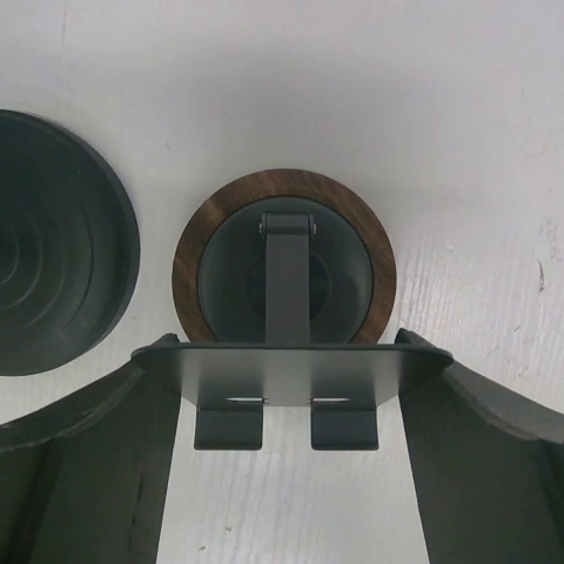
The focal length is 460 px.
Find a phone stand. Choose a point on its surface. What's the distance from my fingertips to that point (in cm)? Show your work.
Where the fingertips would meet: at (292, 342), depth ~ 14.9 cm
Phone stand: at (286, 283), depth ~ 15.5 cm
Ahead = object depth - fingertip depth = 15.5 - 14.9 = 0.6 cm
Right of the fingertips ~ -0.2 cm
Down from the fingertips ~ -1.9 cm
Total distance = sqrt(ahead**2 + right**2 + down**2) = sqrt(0.6**2 + (-0.2)**2 + (-1.9)**2) = 2.0 cm
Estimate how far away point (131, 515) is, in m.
0.10
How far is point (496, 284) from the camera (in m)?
0.20
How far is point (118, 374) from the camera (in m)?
0.11
